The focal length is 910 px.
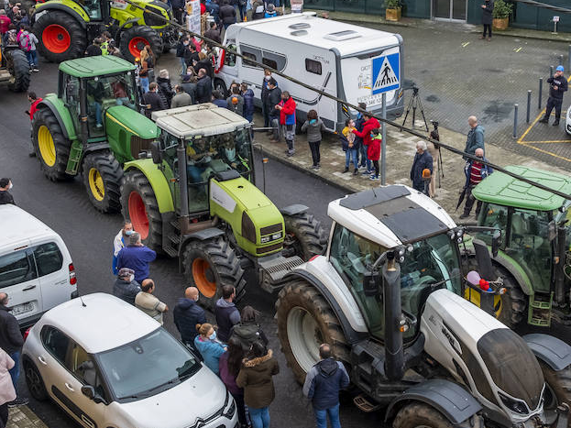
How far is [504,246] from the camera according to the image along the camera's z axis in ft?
38.7

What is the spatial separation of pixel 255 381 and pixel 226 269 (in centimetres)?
294

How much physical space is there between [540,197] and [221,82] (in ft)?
37.2

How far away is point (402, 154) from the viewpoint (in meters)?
19.2

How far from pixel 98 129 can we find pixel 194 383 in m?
7.68

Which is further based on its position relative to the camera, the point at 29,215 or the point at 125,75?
the point at 125,75

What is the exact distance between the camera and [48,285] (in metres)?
12.5

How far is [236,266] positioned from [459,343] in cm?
416

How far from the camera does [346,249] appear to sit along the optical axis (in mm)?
10379

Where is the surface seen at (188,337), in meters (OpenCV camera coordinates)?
(-1.16, 1.49, 11.31)

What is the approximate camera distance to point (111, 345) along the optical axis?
10190 mm

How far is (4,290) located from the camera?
1211 centimetres

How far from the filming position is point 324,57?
18883 millimetres

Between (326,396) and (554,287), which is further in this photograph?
(554,287)

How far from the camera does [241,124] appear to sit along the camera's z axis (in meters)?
13.6

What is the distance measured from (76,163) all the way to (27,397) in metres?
6.48

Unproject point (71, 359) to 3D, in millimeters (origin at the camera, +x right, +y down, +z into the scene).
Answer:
(-2341, 1594, 10438)

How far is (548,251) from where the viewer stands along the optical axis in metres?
11.5

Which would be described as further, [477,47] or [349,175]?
[477,47]

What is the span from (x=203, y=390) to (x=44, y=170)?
918cm

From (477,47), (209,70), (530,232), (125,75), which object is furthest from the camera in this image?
(477,47)

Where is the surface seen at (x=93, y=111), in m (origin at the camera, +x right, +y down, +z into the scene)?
(-3.37, -1.82, 16.42)

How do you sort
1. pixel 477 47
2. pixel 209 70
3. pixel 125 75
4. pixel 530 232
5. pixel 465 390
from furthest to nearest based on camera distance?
pixel 477 47 > pixel 209 70 > pixel 125 75 > pixel 530 232 > pixel 465 390
